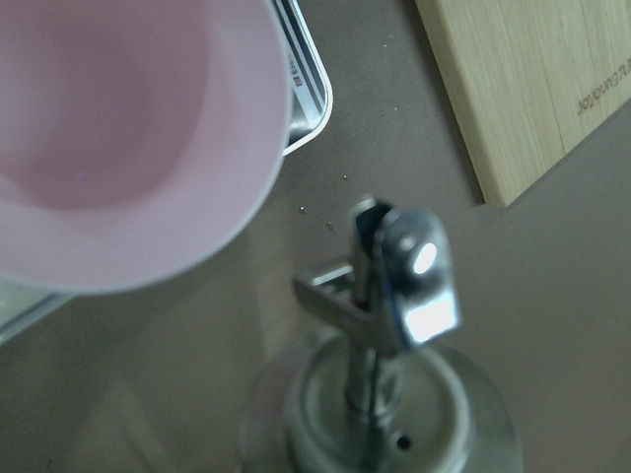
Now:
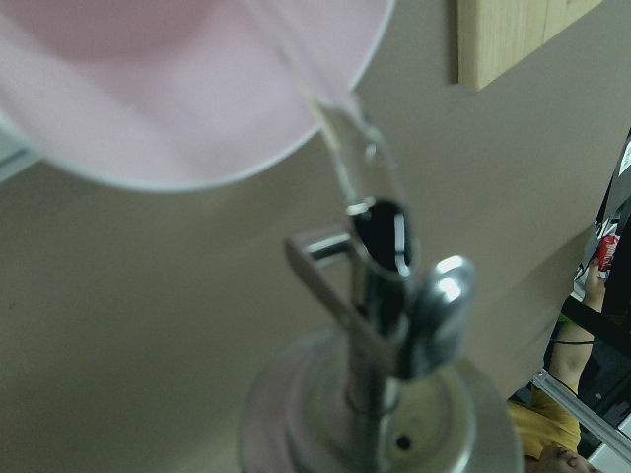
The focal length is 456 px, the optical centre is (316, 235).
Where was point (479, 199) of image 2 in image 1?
[551, 321]
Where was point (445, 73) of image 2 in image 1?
[467, 195]
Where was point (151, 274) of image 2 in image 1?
[185, 426]
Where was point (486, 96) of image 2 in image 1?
[519, 211]
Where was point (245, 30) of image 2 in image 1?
[200, 164]
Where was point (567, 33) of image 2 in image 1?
[595, 142]
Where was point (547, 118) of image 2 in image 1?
[605, 227]
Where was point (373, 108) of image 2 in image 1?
hidden
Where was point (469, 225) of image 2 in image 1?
[549, 352]
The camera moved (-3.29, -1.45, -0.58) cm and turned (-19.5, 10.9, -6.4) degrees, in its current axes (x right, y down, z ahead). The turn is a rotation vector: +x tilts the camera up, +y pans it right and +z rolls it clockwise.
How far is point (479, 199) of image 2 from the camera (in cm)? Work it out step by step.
Match in image 1: (551, 321)
Lens distortion: small
Without the rotation = (551, 321) rotated by (19.5, -10.9, 6.4) degrees = (446, 183)
Disparity in x = 446 − 479 = -33 px
Pixels from centre = 446 − 316 = 130 px
Depth = (focal length × move right − pixels from centre × move ahead) / disparity = (456 × (-3.29) − 130 × (-0.58)) / (-33) = (-1500.24 − (-75.4)) / (-33) = -1424.84 / (-33) = 43.2 cm
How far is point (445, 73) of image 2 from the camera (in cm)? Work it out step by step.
Match in image 1: (467, 195)
Lens distortion: small
Without the rotation = (467, 195) rotated by (19.5, -10.9, 6.4) degrees = (396, 47)
Disparity in x = 396 − 445 = -49 px
Pixels from centre = 396 − 316 = 80 px
Depth = (focal length × move right − pixels from centre × move ahead) / disparity = (456 × (-3.29) − 80 × (-0.58)) / (-49) = (-1500.24 − (-46.4)) / (-49) = -1453.84 / (-49) = 29.7 cm
